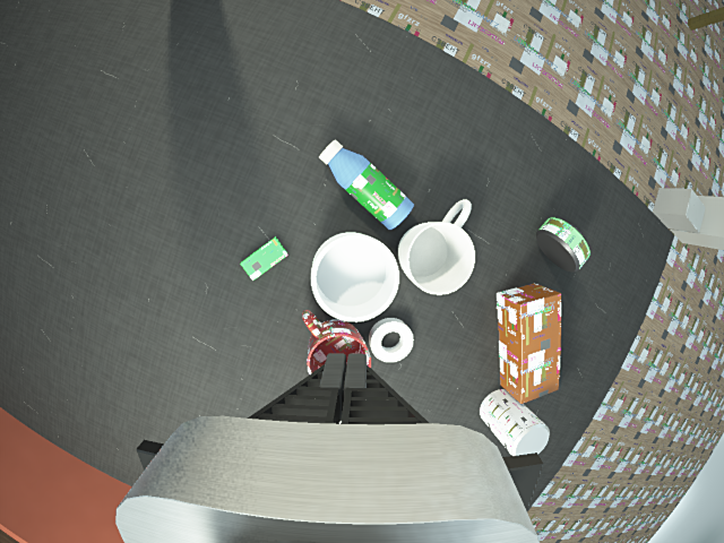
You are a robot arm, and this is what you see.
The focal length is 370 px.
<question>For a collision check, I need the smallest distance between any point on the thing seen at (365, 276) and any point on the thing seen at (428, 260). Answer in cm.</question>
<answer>0.8</answer>
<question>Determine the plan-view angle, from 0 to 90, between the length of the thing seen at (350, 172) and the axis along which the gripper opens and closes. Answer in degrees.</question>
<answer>42</answer>
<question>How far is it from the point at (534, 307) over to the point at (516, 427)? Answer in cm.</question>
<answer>17.4</answer>
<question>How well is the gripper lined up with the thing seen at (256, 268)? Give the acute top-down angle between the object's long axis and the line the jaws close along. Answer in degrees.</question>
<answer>34</answer>
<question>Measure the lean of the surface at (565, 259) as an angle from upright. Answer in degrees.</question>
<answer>0</answer>
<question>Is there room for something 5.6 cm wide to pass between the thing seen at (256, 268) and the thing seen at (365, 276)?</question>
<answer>no</answer>
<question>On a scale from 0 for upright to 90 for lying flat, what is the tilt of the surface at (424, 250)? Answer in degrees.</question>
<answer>90</answer>
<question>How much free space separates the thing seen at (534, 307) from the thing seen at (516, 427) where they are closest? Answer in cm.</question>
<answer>0.7</answer>
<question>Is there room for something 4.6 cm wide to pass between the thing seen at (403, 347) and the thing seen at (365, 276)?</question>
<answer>no</answer>
